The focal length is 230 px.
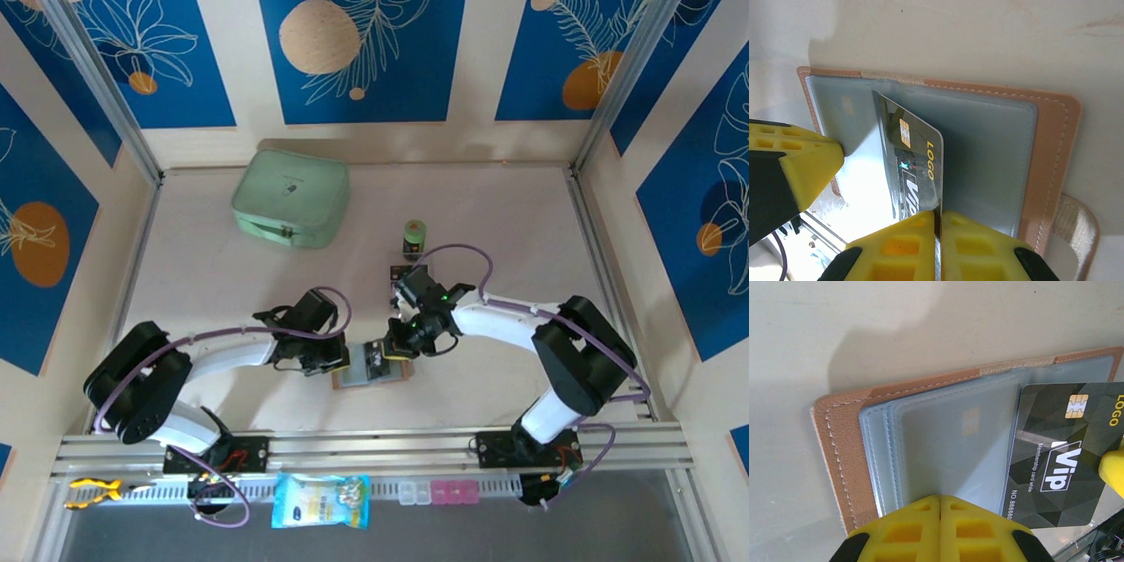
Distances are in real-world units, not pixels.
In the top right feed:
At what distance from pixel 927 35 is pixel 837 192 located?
0.161 metres

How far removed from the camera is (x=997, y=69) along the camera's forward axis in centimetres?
8.2

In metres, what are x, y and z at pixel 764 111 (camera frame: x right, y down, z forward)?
(-0.168, -0.028, 0.223)

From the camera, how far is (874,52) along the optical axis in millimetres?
112

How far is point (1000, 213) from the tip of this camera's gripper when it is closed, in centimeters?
3.1

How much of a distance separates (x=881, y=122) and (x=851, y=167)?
0.059 metres

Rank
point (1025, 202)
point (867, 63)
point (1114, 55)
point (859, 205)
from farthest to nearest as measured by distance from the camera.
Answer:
point (859, 205)
point (867, 63)
point (1025, 202)
point (1114, 55)

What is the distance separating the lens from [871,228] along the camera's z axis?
198 millimetres

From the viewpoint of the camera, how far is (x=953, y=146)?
10.6cm

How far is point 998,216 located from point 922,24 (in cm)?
9.0

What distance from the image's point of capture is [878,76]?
0.382 ft

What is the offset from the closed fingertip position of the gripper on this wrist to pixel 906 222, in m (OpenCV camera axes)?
(-0.011, -0.005, -0.015)

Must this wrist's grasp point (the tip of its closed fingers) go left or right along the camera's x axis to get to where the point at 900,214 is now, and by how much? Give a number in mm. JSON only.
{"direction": "left", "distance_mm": 23}

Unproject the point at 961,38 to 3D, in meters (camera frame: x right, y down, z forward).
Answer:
(0.010, -0.038, 0.085)

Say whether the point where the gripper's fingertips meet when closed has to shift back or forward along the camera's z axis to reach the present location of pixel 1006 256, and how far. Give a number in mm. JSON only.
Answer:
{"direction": "back", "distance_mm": 35}

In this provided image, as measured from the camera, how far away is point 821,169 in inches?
5.31

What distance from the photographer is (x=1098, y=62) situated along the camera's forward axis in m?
0.066

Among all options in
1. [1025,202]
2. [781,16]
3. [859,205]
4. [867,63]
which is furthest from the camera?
[859,205]

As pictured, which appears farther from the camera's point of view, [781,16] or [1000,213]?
[781,16]

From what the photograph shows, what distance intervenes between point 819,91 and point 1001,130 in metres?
0.114

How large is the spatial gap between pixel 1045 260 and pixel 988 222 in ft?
0.100

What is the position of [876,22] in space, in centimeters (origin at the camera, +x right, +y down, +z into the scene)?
(-2.7, -5.4, 10.4)

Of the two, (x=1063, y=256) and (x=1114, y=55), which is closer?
(x=1114, y=55)

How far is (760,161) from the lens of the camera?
10.8 centimetres

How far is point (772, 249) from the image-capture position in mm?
543

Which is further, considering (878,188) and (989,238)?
(878,188)
